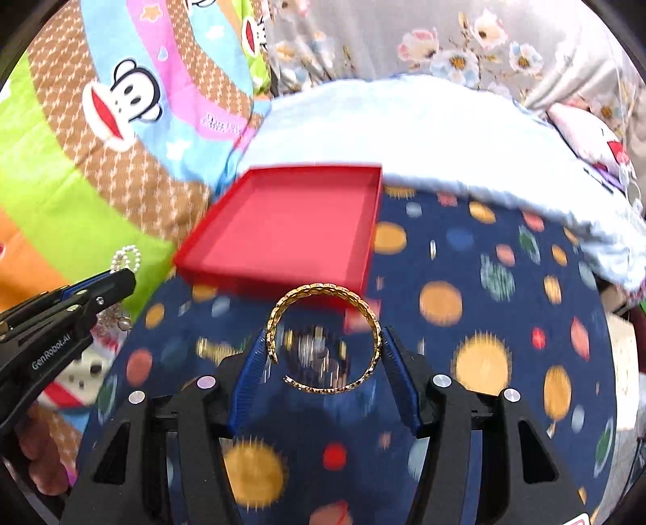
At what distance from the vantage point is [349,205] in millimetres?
373

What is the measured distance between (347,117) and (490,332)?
0.591 meters

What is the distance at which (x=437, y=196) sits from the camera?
369 mm

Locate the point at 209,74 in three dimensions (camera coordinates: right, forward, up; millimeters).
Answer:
(-318, 476, 547)

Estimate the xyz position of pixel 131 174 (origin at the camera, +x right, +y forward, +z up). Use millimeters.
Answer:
(-334, 313, 168)

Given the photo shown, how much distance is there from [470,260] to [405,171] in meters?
0.178

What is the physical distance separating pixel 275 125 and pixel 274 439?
0.671 m

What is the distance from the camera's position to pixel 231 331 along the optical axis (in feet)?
0.851

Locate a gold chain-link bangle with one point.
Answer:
(323,297)

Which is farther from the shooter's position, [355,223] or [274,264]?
[355,223]

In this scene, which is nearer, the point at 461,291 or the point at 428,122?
the point at 461,291

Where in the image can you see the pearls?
(127, 259)

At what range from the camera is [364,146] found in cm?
43.2

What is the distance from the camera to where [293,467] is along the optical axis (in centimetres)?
16.5

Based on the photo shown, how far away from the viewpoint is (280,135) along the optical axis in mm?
510

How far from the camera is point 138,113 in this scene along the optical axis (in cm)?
31.7

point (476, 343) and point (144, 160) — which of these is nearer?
point (476, 343)

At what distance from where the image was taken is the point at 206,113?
47.2 cm

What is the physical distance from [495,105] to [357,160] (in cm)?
81.9

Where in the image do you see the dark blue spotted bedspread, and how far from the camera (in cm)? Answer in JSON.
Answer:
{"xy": [484, 343], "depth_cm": 21.0}
